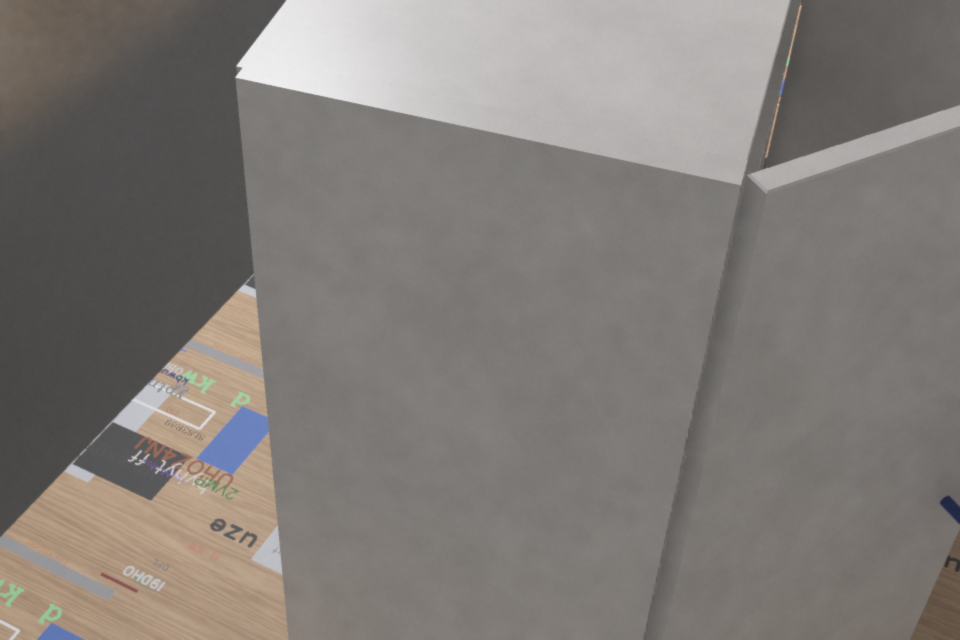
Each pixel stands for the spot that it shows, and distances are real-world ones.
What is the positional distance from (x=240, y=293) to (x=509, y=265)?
633 mm

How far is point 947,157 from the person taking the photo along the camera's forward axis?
62.9 cm

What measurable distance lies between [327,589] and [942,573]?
1.558ft

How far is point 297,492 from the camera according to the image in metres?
0.817

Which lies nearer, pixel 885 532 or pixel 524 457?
pixel 524 457

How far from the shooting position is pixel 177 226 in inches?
59.16

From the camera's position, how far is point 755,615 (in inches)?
33.44

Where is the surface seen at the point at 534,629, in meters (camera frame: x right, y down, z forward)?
(0.032, 0.183, 0.839)

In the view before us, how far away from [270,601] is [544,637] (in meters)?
0.255

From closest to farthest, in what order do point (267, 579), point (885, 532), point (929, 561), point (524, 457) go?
point (524, 457), point (885, 532), point (929, 561), point (267, 579)

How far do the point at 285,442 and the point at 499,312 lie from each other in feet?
0.591

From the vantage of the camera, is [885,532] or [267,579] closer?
[885,532]

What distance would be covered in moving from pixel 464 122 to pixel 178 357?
0.638 meters

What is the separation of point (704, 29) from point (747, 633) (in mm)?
385

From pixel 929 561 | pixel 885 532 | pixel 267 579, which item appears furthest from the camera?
pixel 267 579

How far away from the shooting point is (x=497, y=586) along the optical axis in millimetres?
821

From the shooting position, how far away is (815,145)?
109.4 cm

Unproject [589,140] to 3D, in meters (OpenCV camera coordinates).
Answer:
(0.046, -0.076, 0.600)

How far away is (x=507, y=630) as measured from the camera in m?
0.848

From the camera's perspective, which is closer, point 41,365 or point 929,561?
point 929,561

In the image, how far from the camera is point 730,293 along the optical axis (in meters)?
0.630

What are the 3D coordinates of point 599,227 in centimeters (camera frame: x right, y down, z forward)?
(5.2, -4.0, 62.0)

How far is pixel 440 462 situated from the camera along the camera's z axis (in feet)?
2.495
